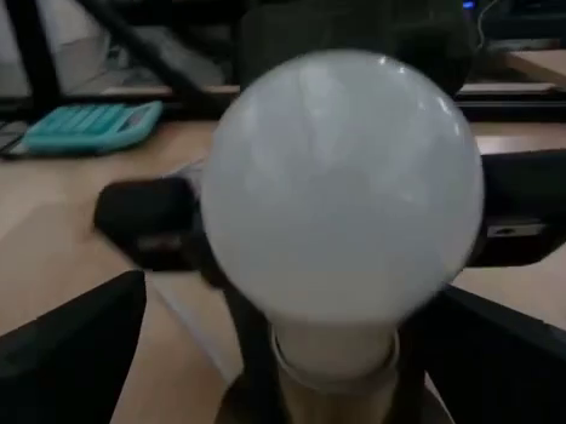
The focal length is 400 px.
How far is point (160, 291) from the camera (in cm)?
25.4
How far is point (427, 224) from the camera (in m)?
0.07
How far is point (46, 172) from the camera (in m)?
0.42
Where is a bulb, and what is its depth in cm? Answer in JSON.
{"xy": [342, 192], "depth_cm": 7.0}
